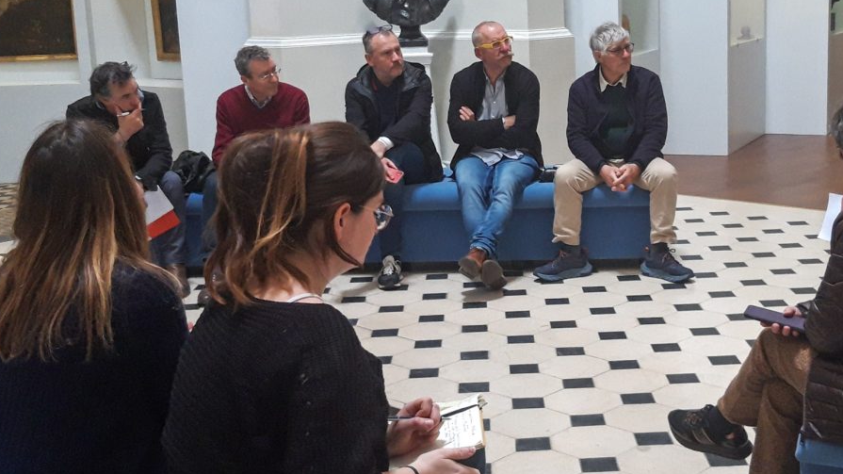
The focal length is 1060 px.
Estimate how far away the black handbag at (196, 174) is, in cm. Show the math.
Opposite edges: (171, 169), (215, 169)
Actual span ~ 27.8 cm
Apparent span = 215 - 171 = 44 px
Distance = focal length * actual span / apparent span = 1060 * 27.8 / 44 = 669.7 cm
